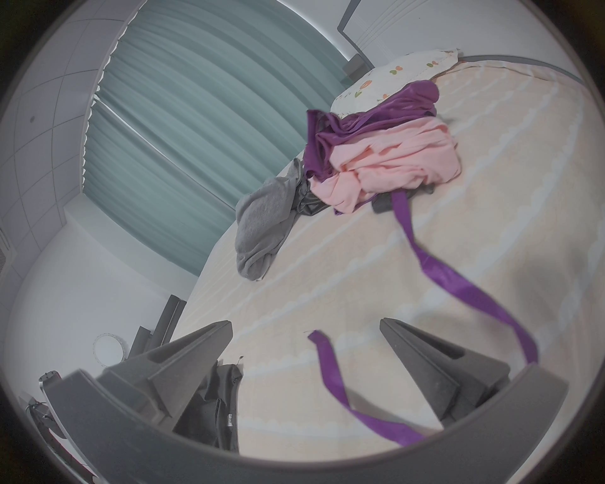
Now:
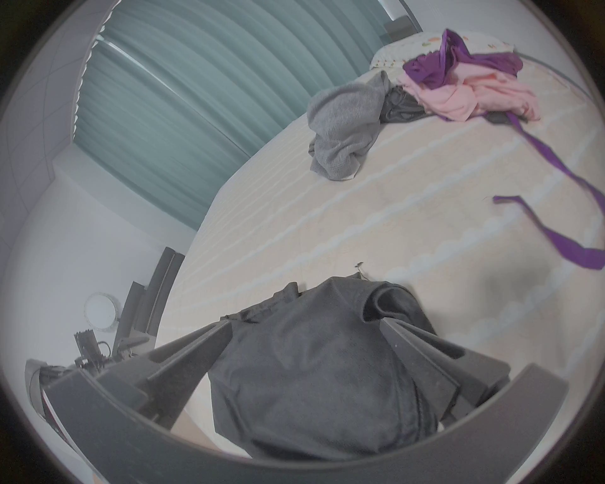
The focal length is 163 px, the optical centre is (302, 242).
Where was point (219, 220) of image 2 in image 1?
[205, 283]
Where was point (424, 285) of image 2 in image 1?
[258, 384]
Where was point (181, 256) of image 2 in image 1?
[184, 303]
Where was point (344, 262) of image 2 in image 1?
[237, 352]
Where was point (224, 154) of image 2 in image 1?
[216, 210]
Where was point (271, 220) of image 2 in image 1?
[223, 301]
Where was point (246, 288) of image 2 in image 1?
hidden
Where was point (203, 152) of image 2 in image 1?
[198, 209]
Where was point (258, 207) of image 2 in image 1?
[222, 283]
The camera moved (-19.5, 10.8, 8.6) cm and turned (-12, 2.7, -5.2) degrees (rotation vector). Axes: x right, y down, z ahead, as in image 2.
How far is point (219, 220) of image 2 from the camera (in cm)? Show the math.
Match in image 1: (205, 283)
Lens distortion: too large to triangulate
Depth by eye: about 73.3 cm
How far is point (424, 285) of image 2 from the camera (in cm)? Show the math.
Match in image 1: (258, 384)
Lens distortion: too large to triangulate
Depth by eye: about 12.3 cm
